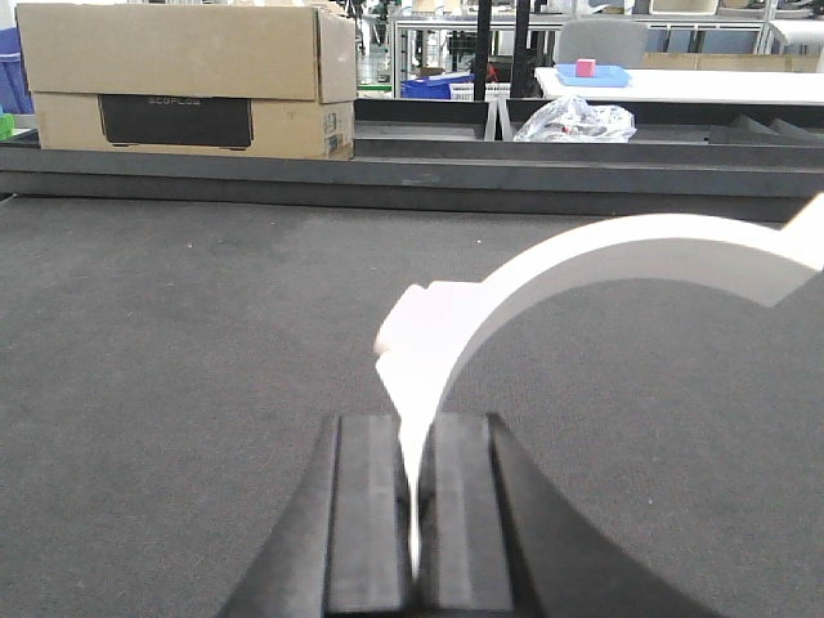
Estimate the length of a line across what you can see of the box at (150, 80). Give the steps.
True size ≈ 53.3 cm
Edge pixels: (29, 79), (356, 82)
Size in the image = √((356 - 29)² + (82 - 79)²) = 327 px
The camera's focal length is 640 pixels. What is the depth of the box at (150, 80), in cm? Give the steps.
Distance from the camera = focal length · true size / size in the image = 640 · 53.3 / 327 = 104.3 cm
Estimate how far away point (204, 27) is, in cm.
97.6
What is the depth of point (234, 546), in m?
0.445
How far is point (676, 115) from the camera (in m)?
1.963
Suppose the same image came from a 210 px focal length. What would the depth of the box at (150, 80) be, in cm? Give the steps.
Distance from the camera = focal length · true size / size in the image = 210 · 53.3 / 327 = 34.2 cm
